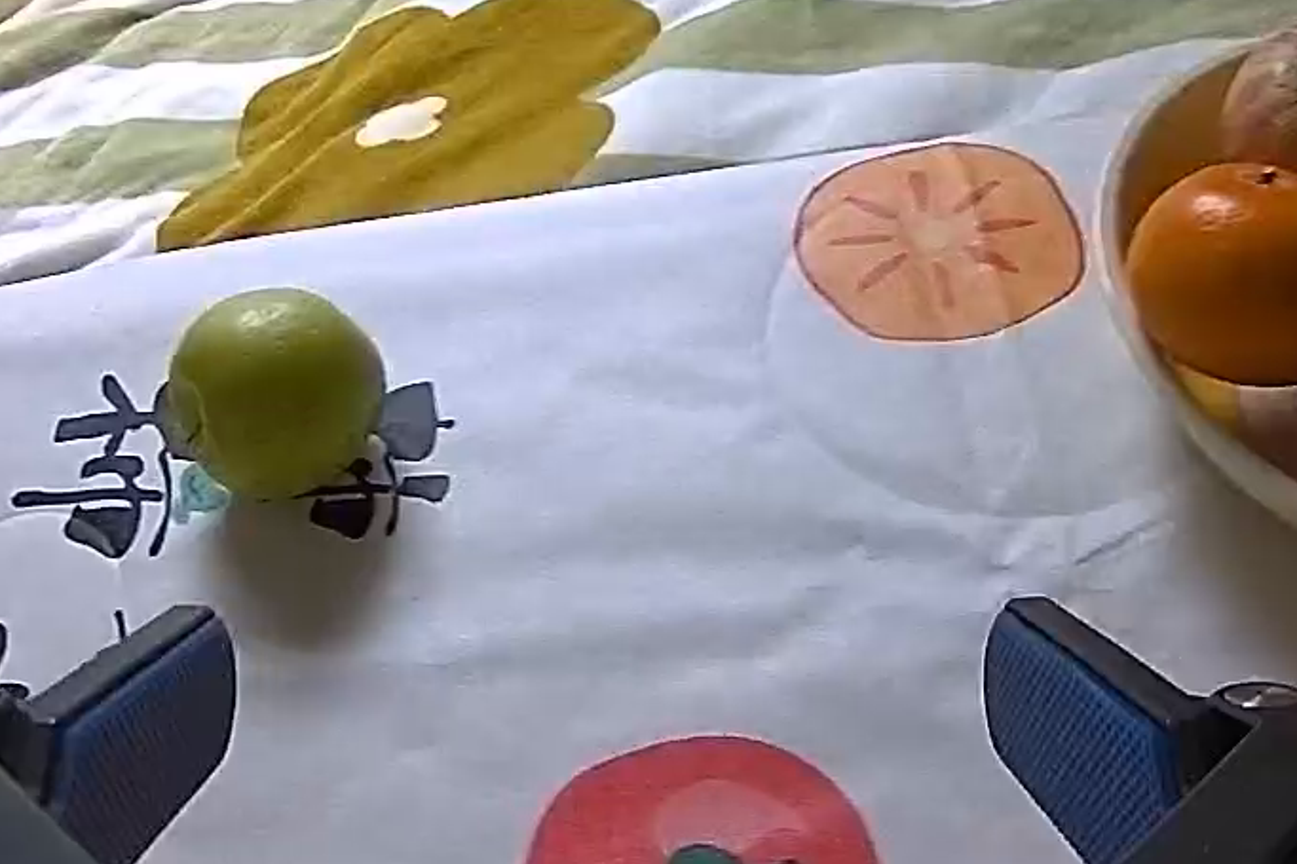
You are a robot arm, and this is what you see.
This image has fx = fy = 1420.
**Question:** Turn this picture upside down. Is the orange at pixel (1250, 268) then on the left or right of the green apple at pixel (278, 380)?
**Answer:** left

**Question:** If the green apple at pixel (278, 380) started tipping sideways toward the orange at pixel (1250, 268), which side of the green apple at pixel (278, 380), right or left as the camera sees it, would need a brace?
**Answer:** right

